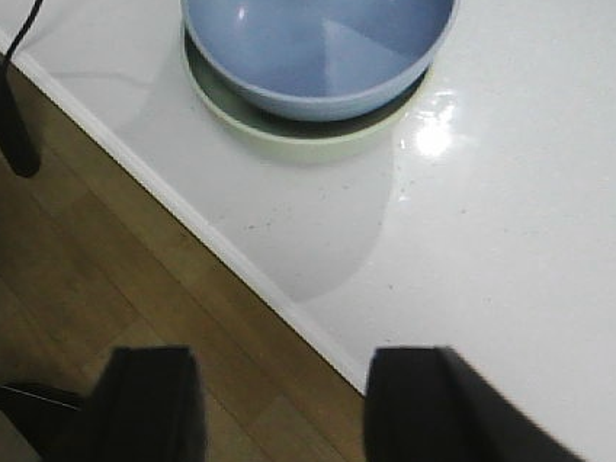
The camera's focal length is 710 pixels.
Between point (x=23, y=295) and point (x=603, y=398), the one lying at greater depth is point (x=23, y=295).
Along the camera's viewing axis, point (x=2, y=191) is 119.0 cm out.
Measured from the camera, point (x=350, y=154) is 37.7 cm away.
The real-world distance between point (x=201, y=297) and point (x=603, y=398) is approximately 83.1 cm.
